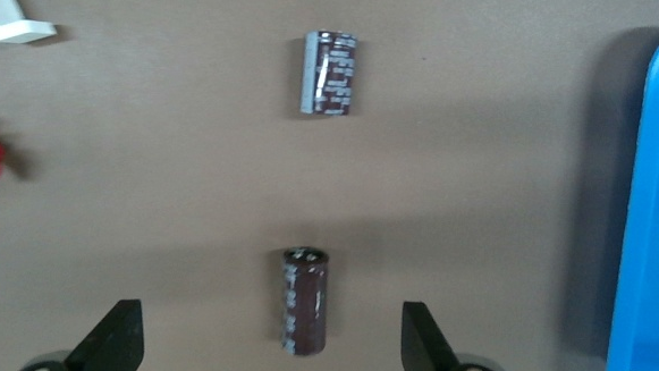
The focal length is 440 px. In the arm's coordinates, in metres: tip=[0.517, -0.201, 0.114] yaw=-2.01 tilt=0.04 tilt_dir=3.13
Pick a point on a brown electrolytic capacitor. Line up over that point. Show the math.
Brown electrolytic capacitor: at (304, 262)
Spot straight below the gripper: (281, 230)
Error right in the image: about 0.015 m
Error up in the image: about -0.013 m
Image right, in the arm's axes = (cos(yaw), sin(yaw)) = (cos(-2.01), sin(-2.01)) = (-0.425, -0.905)
Image up, in the arm's axes = (-sin(yaw), cos(yaw)) = (0.905, -0.425)
Move = error right * image right + error up * image up = 0.015 * (-0.425, -0.905) + (-0.013) * (0.905, -0.425) = (-0.018, -0.008) m
New position = tip + move = (0.517, -0.201) + (-0.018, -0.008) = (0.499, -0.209) m
Length of the move = sqrt((-0.018)^2 + (-0.008)^2) = 0.01970 m
Lined up before moving (within 0.02 m)? 0.01970 < 0.02, so yes
